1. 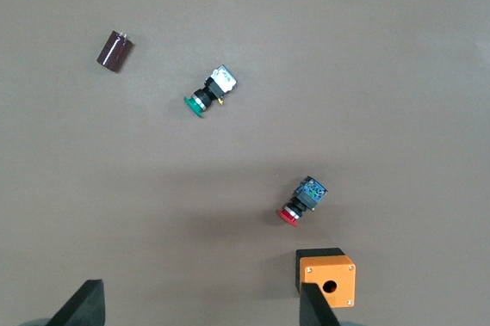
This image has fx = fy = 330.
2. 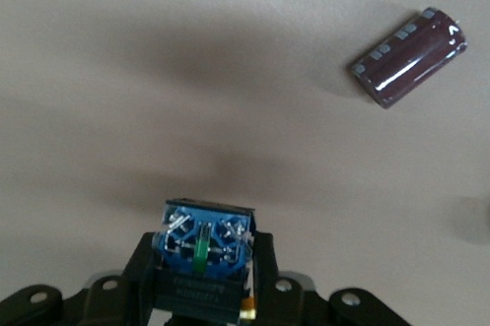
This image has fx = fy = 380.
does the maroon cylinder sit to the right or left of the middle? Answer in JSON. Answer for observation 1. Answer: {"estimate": "left"}
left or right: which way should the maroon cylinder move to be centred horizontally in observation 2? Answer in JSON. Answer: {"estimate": "left"}
